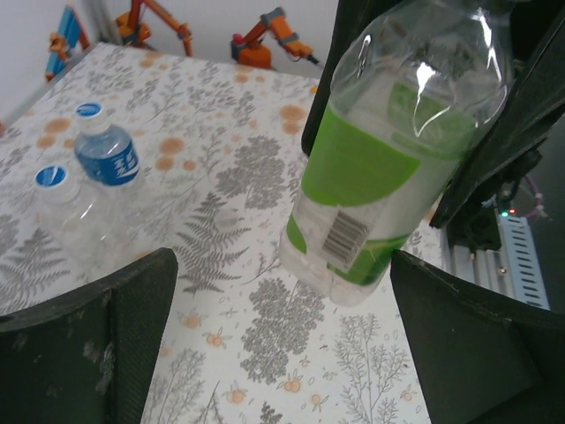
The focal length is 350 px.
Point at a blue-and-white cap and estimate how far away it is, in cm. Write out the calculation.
Pixel: (56, 187)
Opposite edges: (42, 168), (67, 201)
Apparent size = sqrt((67 - 42)^2 + (201 - 168)^2) = 41 px
Actual size: about 3.6 cm
Distance from the camera = focal length * actual size / apparent size = 350 * 3.6 / 41 = 30.7 cm
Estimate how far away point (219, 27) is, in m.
0.735
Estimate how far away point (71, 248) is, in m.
0.360
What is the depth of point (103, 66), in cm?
68.8
